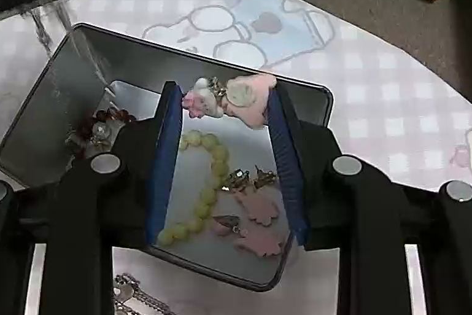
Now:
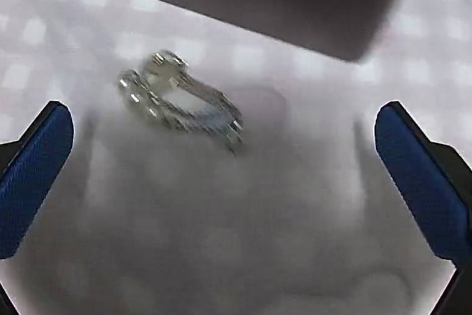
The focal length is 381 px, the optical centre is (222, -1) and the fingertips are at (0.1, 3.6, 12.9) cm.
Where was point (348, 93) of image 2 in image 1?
[257, 305]
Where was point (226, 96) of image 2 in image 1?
[168, 306]
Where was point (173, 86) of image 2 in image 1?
[131, 297]
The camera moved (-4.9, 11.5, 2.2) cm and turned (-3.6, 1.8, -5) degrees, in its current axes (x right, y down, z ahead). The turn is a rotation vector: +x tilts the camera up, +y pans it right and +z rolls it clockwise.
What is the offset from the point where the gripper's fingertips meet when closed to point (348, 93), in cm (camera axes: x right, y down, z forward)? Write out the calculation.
In image 1: (257, 305)
Lens distortion: too large to triangulate
Estimated depth ≈ 13.8 cm
Right of the camera ≈ 4.9 cm
Down from the camera ≈ 3.6 cm
From the fingertips = (right, down, depth) − fingertips = (4.9, 3.6, 13.8) − (0.1, 3.6, 12.9) = (4.8, 0.0, 0.9) cm
Between the fingers? maybe
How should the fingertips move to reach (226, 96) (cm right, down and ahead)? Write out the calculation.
In image 1: (168, 306)
Lens distortion: too large to triangulate
Estimated depth ≈ 13.9 cm
Right of the camera = (x − centre x) × depth ÷ focal length = (226 − 222) × 13.9 ÷ 381 = 0.1 cm
Down from the camera = (y − centre y) × depth ÷ focal length = (96 − (-1)) × 13.9 ÷ 381 = 3.5 cm
From the fingertips = (right, down, depth) − fingertips = (0.1, 3.5, 13.9) − (0.1, 3.6, 12.9) = (0.0, -0.1, 1.0) cm
Between the fingers? maybe
